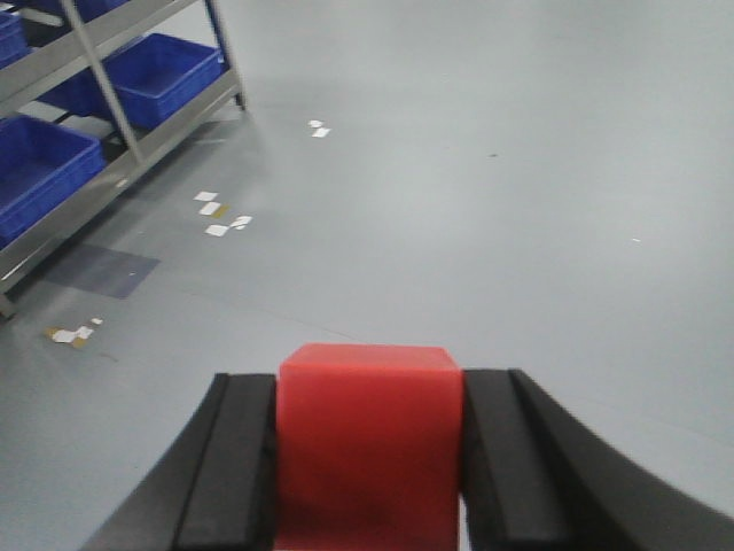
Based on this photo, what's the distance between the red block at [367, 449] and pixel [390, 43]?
About 2.67 metres apart.

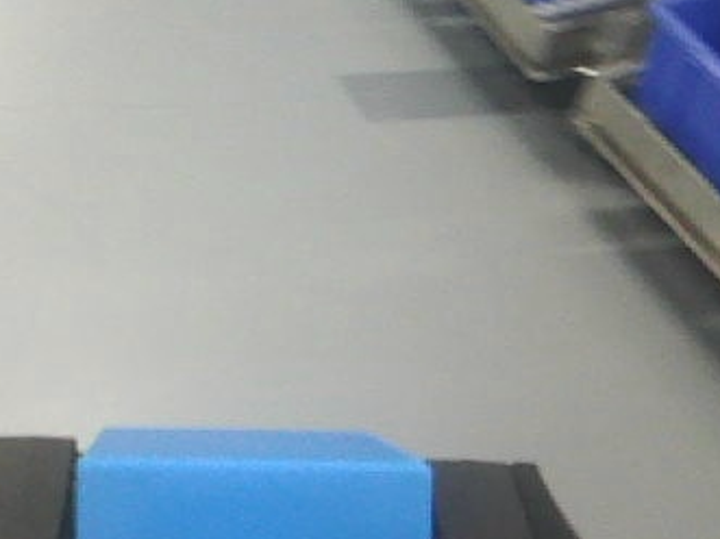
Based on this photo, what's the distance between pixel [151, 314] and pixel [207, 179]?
About 0.28 metres apart.

